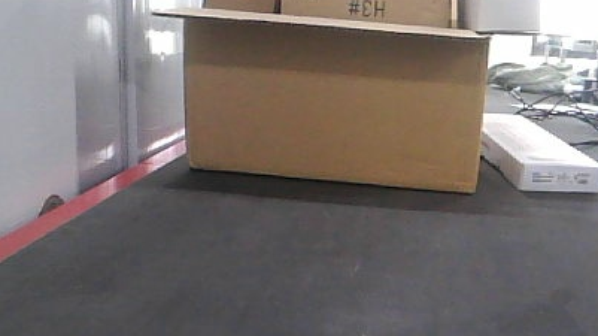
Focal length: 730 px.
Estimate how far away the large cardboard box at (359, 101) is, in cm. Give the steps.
Actual size ~ 44.1 cm
Edges: (185, 87), (482, 112)
Size in the image = sqrt((482 - 185)**2 + (112 - 87)**2) = 298 px
Depth = focal length * actual size / size in the image = 730 * 44.1 / 298 = 108.0 cm
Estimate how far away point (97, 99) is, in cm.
108.4
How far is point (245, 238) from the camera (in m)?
0.842
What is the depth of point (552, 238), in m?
0.930
